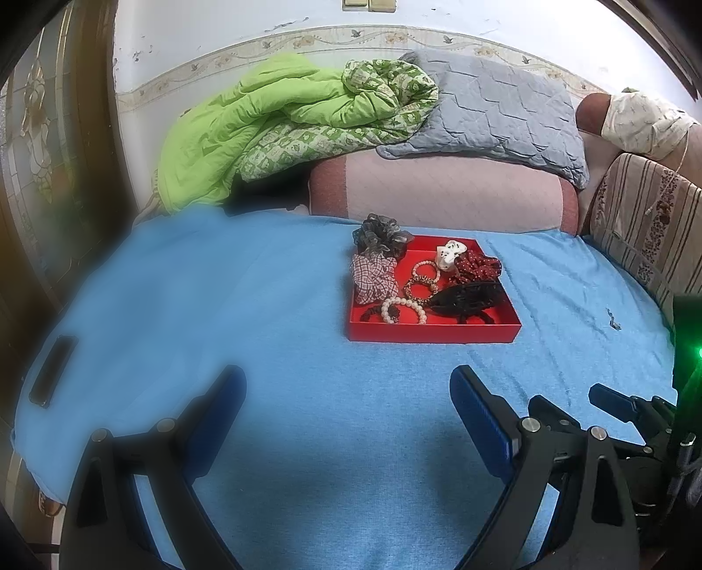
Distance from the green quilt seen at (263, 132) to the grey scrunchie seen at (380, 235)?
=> 47.5cm
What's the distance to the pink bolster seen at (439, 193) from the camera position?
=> 60.2cm
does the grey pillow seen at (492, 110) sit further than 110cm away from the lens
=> No
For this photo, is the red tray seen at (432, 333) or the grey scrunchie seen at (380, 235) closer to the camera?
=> The red tray
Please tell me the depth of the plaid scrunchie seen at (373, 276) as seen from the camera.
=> 39.7cm
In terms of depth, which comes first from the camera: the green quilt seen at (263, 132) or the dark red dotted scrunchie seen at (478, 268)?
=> The dark red dotted scrunchie
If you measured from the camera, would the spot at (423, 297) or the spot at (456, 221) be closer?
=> The spot at (423, 297)
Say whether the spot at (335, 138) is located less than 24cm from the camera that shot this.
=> No
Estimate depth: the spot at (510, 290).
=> 42.0cm
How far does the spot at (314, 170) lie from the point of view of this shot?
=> 63.9cm
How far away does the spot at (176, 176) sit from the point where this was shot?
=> 61.1cm
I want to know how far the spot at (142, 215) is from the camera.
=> 64.6cm
